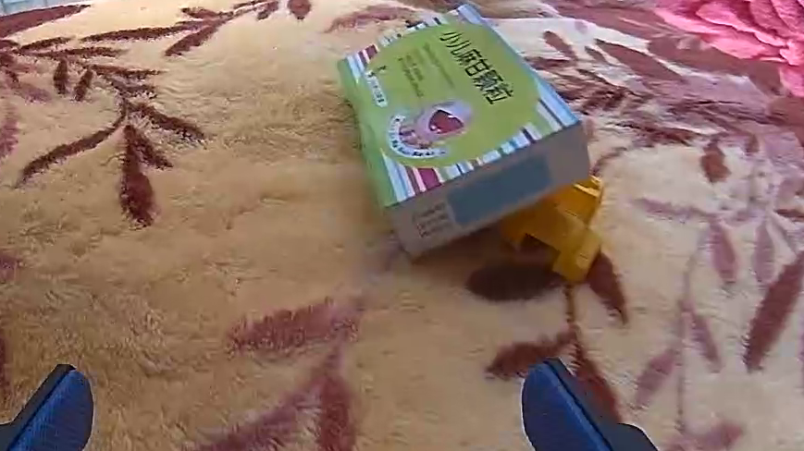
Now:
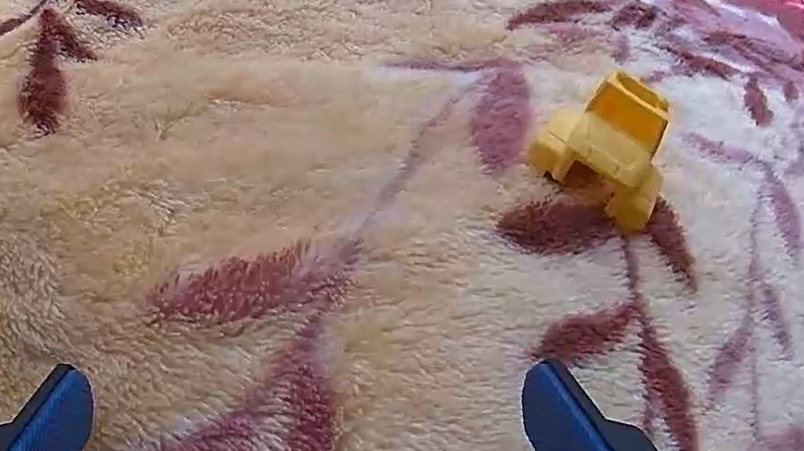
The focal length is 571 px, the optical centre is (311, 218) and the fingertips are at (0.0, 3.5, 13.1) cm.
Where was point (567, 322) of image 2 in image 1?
[515, 346]
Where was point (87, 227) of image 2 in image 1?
[182, 291]
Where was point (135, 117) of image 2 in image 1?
[207, 213]
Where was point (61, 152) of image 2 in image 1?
[157, 238]
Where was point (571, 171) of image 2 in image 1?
[524, 241]
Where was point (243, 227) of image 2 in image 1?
[288, 289]
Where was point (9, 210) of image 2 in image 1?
[125, 279]
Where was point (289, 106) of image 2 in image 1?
[318, 201]
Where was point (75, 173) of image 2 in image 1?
[169, 253]
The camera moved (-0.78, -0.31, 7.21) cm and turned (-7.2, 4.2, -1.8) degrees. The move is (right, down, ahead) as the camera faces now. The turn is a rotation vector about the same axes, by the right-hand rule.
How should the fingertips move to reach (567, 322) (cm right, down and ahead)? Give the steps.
Same point in image 1: (515, 346)
Lens distortion: significant, but it mostly cancels in the depth
Without the rotation = (515, 346) rotated by (7.2, -4.2, 1.8) degrees = (463, 276)
Parallax in x = 463 - 567 = -104 px
Pixels from centre = 463 - 311 = 152 px
Depth = (focal length × move right - pixels from centre × move ahead) / parallax = (571 × (-0.78) - 152 × 7.21) / (-104) = (-445.38 - 1095.92) / (-104) = -1541.3 / (-104) = 14.8 cm
Right of the camera ≈ 7.2 cm
Down from the camera ≈ 2.9 cm
Offset = (right, down, depth) - fingertips = (7.2, 2.9, 14.8) - (0.0, 3.5, 13.1) = (7.2, -0.6, 1.7) cm
Is that point where the fingertips would close? no
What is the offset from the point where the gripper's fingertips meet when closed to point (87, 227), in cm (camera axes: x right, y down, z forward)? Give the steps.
Same point in image 1: (182, 291)
Lens distortion: too large to triangulate
Estimated depth ≈ 14.1 cm
Right of the camera ≈ -5.9 cm
Down from the camera ≈ 0.2 cm
Offset = (right, down, depth) - fingertips = (-5.9, 0.2, 14.1) - (0.0, 3.5, 13.1) = (-5.9, -3.3, 1.0) cm
Is that point where the fingertips would close? no
